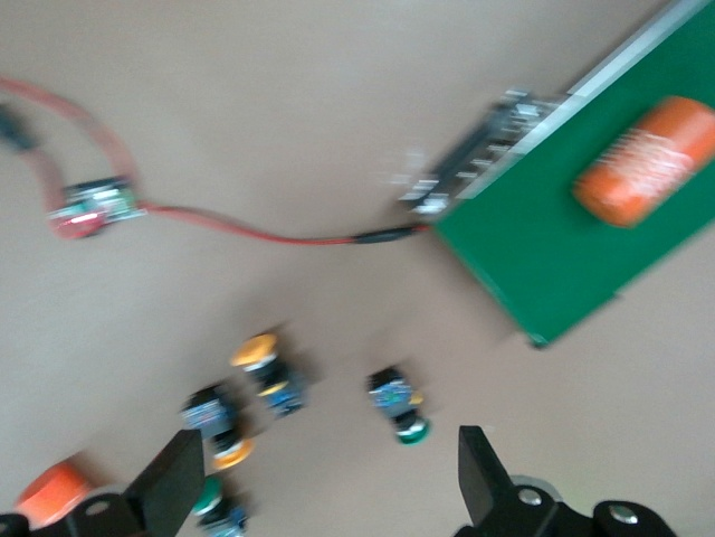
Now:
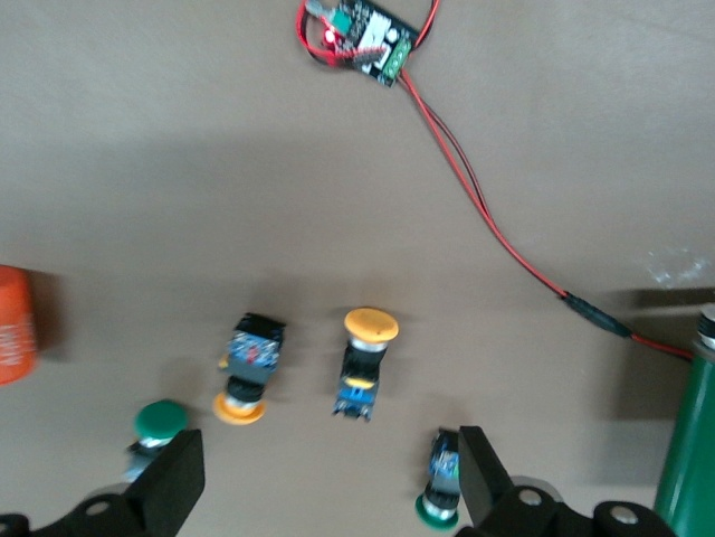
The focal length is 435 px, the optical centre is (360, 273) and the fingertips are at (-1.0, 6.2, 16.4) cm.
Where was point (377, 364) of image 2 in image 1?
[280, 369]
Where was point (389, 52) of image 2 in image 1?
[116, 201]
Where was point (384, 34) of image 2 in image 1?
[105, 194]
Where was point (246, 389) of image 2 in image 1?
[225, 439]
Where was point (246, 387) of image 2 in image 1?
[224, 438]
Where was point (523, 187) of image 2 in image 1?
[263, 202]
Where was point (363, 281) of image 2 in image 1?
[234, 326]
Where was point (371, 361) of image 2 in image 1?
[272, 370]
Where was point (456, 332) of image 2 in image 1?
[316, 312]
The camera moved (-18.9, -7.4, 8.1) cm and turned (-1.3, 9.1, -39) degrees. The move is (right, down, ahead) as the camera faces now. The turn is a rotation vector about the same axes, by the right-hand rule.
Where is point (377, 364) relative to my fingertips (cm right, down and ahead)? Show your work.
Match in image 1: (280, 369)
Lens distortion: small
Corrected for the turn = (280, 369) rotated by (1.3, -9.1, 39) degrees = (169, 266)
Shift in x = 169 - 377 = -208 px
Pixels from centre = 169 - 360 = -191 px
Depth = (focal length · move right - pixels from centre · move ahead) / shift = (435 · (-18.9) - (-191) · 8.1) / (-208) = (-8221.5 - (-1547.1)) / (-208) = -6674.4 / (-208) = 32.1 cm
Right of the camera = (x - centre x) · depth / focal length = (377 - 360) · 32.1 / 435 = 1.3 cm
Down from the camera = (y - centre y) · depth / focal length = (364 - 273) · 32.1 / 435 = 6.7 cm
Offset = (right, down, depth) - fingertips = (1.3, 6.7, 32.1) - (-1.0, 6.2, 16.4) = (2.3, 0.5, 15.7) cm
If I closed now, would that point be between the fingertips? no
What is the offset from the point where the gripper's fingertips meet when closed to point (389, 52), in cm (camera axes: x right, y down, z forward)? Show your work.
Match in image 1: (116, 201)
Lens distortion: small
Corrected for the turn = (116, 201) rotated by (1.3, -9.1, 39) degrees = (137, 8)
Shift in x = 137 - 389 = -252 px
Pixels from centre = 137 - 360 = -223 px
Depth = (focal length · move right - pixels from centre · move ahead) / shift = (435 · (-18.9) - (-223) · 8.1) / (-252) = (-8221.5 - (-1806.3)) / (-252) = -6415.2 / (-252) = 25.5 cm
Right of the camera = (x - centre x) · depth / focal length = (389 - 360) · 25.5 / 435 = 1.7 cm
Down from the camera = (y - centre y) · depth / focal length = (52 - 273) · 25.5 / 435 = -13.0 cm
Offset = (right, down, depth) - fingertips = (1.7, -13.0, 25.5) - (-1.0, 6.2, 16.4) = (2.7, -19.2, 9.1) cm
If I closed now, would that point be between the fingertips? no
